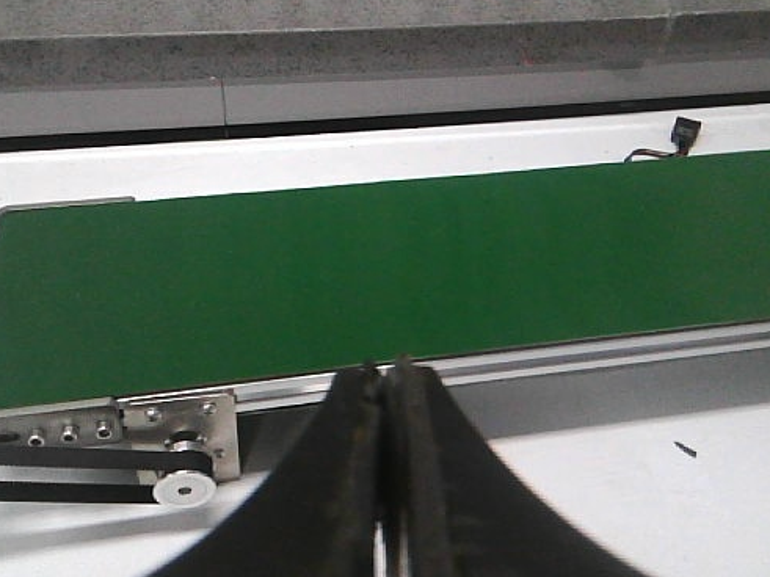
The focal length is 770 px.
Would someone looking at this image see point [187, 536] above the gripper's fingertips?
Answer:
no
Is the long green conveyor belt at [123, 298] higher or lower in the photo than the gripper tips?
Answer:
higher
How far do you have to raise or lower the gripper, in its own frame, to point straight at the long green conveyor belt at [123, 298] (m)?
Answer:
0.096 metres down
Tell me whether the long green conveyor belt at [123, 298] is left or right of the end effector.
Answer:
left
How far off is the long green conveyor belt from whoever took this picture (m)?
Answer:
roughly 0.404 metres
